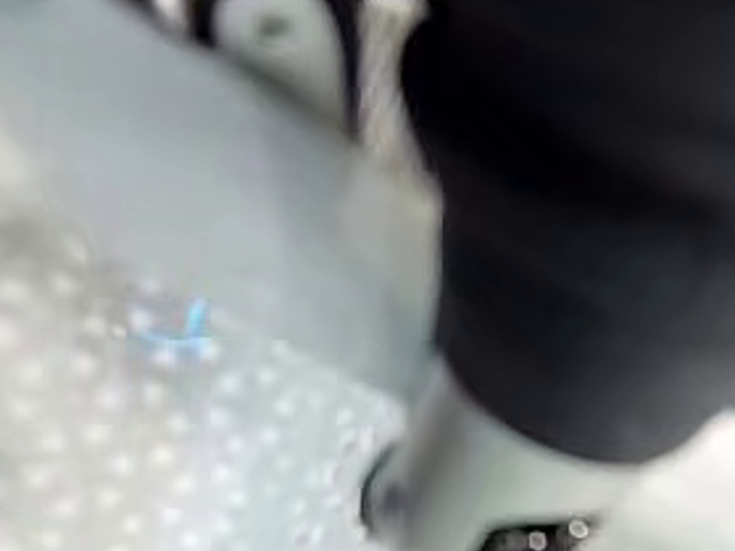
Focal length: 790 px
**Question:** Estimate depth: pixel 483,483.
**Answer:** 78 millimeters

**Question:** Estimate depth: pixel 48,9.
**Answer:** 79 millimeters

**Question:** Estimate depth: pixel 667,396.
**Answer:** 62 millimeters

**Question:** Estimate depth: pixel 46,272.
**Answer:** 180 millimeters

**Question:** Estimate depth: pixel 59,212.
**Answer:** 87 millimeters

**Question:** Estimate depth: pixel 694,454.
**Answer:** 103 millimeters

